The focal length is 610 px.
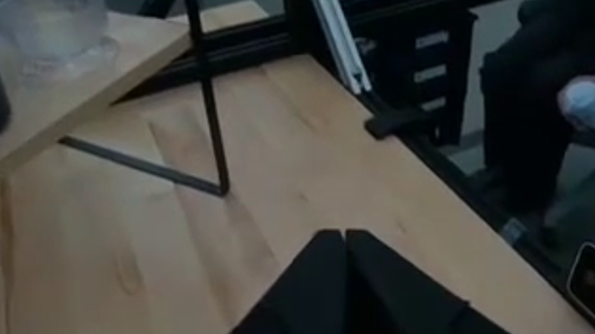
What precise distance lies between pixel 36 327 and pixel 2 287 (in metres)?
0.05

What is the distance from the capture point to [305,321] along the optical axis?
7.1 cm

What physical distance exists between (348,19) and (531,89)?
2.437 ft

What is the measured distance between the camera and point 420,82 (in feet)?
2.48

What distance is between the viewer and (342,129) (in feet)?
1.83

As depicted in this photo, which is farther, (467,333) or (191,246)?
(191,246)

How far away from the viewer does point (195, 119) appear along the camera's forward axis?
0.59m

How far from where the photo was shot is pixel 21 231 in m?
0.48

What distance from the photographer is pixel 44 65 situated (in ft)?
1.19

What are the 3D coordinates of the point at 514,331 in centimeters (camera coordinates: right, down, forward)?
(13.1, 9.9, 36.9)

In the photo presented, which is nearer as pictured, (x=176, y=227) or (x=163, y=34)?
(x=163, y=34)

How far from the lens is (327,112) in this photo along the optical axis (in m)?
0.58

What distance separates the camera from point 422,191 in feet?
1.57

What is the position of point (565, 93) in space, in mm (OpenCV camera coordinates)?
(512, -141, 1165)

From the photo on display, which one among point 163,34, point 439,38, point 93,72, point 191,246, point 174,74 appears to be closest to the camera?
point 93,72

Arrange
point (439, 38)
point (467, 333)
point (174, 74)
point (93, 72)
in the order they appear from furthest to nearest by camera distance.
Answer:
point (439, 38), point (174, 74), point (93, 72), point (467, 333)

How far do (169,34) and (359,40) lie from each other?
340 millimetres

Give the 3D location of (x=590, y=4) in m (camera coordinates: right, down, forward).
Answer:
(0.591, -0.328, 1.225)

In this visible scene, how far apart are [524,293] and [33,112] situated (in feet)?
1.04

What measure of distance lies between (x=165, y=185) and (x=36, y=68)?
17.4cm

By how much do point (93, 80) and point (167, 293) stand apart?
152 mm

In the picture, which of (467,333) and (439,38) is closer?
(467,333)

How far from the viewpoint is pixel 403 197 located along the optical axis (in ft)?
1.56
